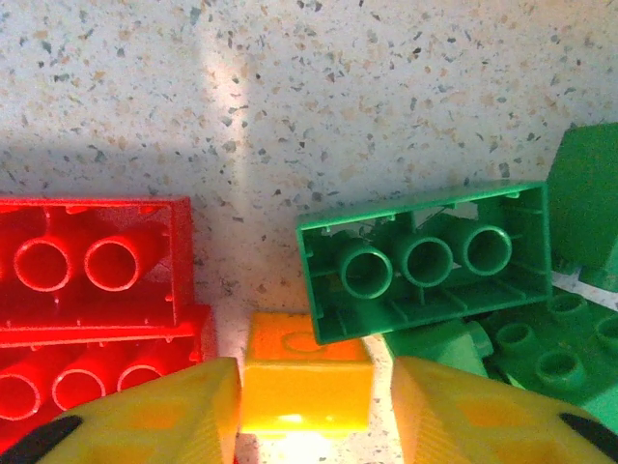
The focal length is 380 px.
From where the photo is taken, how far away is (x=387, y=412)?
128 mm

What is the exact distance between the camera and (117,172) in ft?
0.352

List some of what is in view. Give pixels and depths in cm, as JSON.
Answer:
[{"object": "small yellow brick", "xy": [306, 375], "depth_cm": 9.0}, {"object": "upturned green brick", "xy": [425, 259], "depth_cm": 10.3}]

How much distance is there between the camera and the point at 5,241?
90 millimetres

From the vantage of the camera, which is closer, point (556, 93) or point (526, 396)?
point (526, 396)

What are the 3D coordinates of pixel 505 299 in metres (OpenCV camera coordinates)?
(0.052, 0.017, 0.100)

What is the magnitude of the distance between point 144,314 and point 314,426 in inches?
2.01

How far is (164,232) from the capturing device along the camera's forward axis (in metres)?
0.106

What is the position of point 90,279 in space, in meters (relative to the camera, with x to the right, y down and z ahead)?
(-0.058, 0.012, 0.099)

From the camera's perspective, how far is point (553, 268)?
0.111m

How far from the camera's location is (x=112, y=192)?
108mm

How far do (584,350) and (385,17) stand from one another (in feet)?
0.326

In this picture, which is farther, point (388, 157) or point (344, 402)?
point (388, 157)

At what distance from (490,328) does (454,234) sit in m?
0.031

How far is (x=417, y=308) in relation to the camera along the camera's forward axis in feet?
0.334

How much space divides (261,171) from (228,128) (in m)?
0.015

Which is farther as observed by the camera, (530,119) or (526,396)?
(530,119)

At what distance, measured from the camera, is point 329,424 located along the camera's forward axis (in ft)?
0.304
